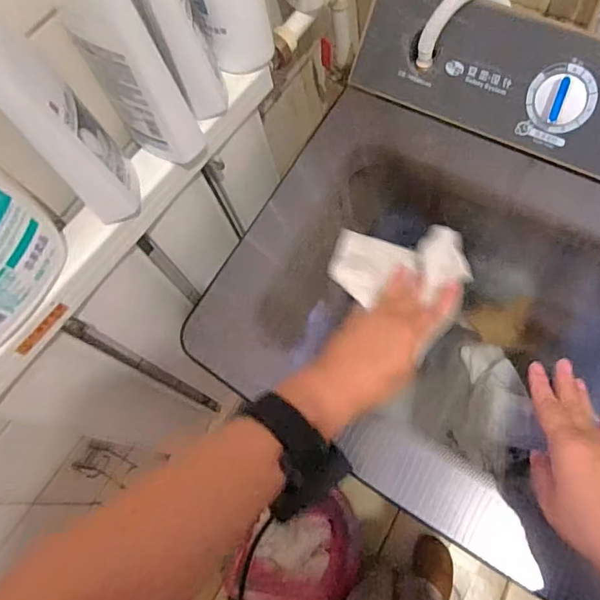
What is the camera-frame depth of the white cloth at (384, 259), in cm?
51.1
